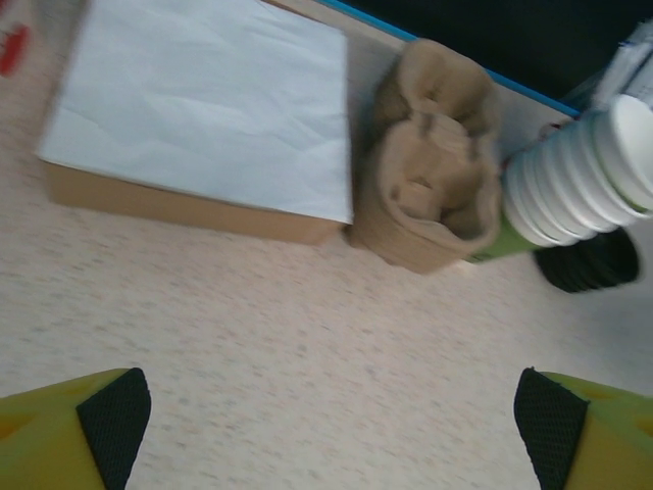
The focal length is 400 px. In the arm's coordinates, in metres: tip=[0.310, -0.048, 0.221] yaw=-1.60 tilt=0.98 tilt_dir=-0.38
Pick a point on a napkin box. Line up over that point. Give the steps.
Napkin box: pixel (203, 97)
Going straight down, the gripper lands at: (190, 408)
Gap right in the picture ≈ -0.030 m (measured in the arm's xy plane; from this camera angle, the point appears right of the landing spot)
Gap up in the picture ≈ 0.206 m
Picture right, in the arm's axes = (cos(yaw), sin(yaw)) = (cos(-1.60), sin(-1.60)) = (-0.029, -1.000)
Picture up, in the arm's axes = (-sin(yaw), cos(yaw)) = (1.000, -0.029)
Move = gap right × picture right + gap up × picture up = -0.030 × (-0.029, -1.000) + 0.206 × (1.000, -0.029) = (0.207, 0.024) m
Goal = tip + move = (0.310, -0.048) + (0.207, 0.024) = (0.517, -0.024) m
Distance to move = √(0.207² + 0.024²) = 0.208 m
Lined up already (within 0.02 m)? 0.208 ≥ 0.02, so no
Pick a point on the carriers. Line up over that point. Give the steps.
Carriers: pixel (429, 194)
Going straight down, the gripper lands at: (190, 408)
Gap right in the picture ≈ 0.170 m
Gap up in the picture ≈ 0.179 m
Picture right, in the arm's axes = (cos(yaw), sin(yaw)) = (cos(-1.60), sin(-1.60)) = (-0.029, -1.000)
Picture up, in the arm's axes = (-sin(yaw), cos(yaw)) = (1.000, -0.029)
Move = gap right × picture right + gap up × picture up = 0.170 × (-0.029, -1.000) + 0.179 × (1.000, -0.029) = (0.174, -0.175) m
Goal = tip + move = (0.310, -0.048) + (0.174, -0.175) = (0.484, -0.223) m
Distance to move = √(0.174² + (-0.175)²) = 0.247 m
Lined up already (within 0.02 m)? 0.247 ≥ 0.02, so no
